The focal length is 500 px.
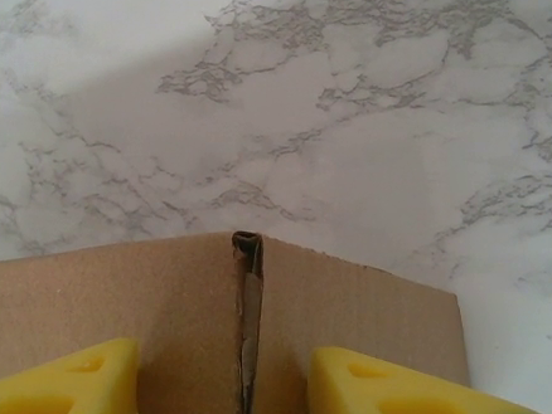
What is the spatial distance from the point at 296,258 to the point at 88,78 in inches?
12.15

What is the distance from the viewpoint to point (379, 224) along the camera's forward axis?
0.24 meters

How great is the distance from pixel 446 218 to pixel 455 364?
0.200 ft

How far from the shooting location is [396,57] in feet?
0.79

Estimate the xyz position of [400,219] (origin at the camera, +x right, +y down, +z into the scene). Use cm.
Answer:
(5.6, 0.5, 23.2)

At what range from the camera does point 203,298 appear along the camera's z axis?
3.48 inches

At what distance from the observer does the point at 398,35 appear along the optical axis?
0.24 meters

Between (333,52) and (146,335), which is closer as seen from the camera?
(146,335)

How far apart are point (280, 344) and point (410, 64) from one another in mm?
183

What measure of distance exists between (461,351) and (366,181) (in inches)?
3.28

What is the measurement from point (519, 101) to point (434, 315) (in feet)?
0.33

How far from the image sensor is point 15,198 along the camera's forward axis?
382mm

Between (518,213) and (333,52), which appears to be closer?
(518,213)

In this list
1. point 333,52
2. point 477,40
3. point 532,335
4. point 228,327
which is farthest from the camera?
point 333,52

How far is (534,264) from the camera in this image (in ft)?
0.67

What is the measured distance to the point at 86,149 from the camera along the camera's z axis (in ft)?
1.13

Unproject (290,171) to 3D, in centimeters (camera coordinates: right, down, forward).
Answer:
(0.7, -1.9, 26.2)

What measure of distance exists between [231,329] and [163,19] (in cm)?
28.7

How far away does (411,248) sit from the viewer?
22.8 centimetres

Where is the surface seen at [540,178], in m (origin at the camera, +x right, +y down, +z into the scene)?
(0.104, -0.012, 0.207)

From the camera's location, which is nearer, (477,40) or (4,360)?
(4,360)

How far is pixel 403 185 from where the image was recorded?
23.3 centimetres

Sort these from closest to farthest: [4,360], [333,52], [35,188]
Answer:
[4,360]
[333,52]
[35,188]
